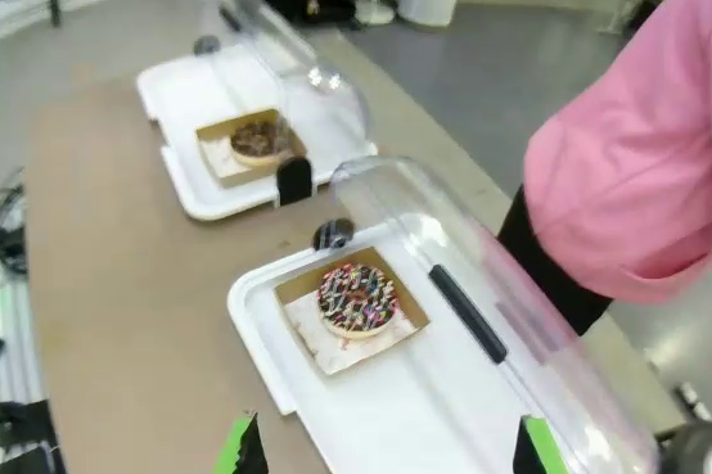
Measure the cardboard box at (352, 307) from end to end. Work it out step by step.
Real span ≈ 14.4 cm
Edge pixels: (294, 335), (402, 284)
Span in pixels = √((402 − 294)² + (335 − 284)²) = 119 px
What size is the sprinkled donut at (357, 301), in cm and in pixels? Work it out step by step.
Real span ≈ 8.9 cm
Edge pixels: (320, 311), (393, 290)
Span in pixels = √((393 − 320)² + (311 − 290)²) = 76 px
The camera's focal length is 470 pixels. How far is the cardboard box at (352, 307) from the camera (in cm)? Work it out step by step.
Depth = focal length × real span ÷ span in pixels = 470 × 14.4 ÷ 119 = 56.9 cm
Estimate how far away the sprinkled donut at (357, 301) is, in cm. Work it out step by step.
Depth = focal length × real span ÷ span in pixels = 470 × 8.9 ÷ 76 = 55.0 cm
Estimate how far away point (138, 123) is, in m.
0.714
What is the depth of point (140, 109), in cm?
73.6
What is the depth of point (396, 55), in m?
2.702
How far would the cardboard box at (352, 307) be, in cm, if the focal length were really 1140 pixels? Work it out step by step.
Depth = focal length × real span ÷ span in pixels = 1140 × 14.4 ÷ 119 = 137.9 cm
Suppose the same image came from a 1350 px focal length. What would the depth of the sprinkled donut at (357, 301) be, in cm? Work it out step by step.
Depth = focal length × real span ÷ span in pixels = 1350 × 8.9 ÷ 76 = 158.1 cm
